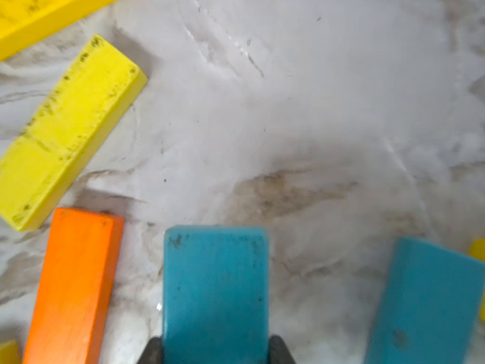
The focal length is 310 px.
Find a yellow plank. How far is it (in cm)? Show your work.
Location: (23, 188)
Opposite edges: (2, 216), (123, 55)
Size in the image = sqrt((123 - 2)**2 + (216 - 55)**2) = 201 px
Actual size ~ 8.8 cm
Distance = focal length * actual size / size in the image = 310 * 8.8 / 201 = 13.6 cm
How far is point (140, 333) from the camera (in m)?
0.146
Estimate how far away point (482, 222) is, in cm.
13.6
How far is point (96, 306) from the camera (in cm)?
13.5
